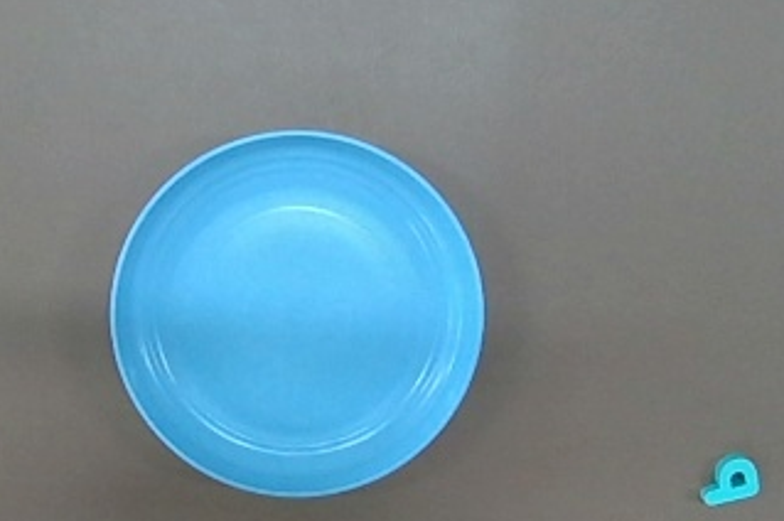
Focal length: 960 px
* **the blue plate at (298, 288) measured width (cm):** 19.4
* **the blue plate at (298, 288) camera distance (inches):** 20.4
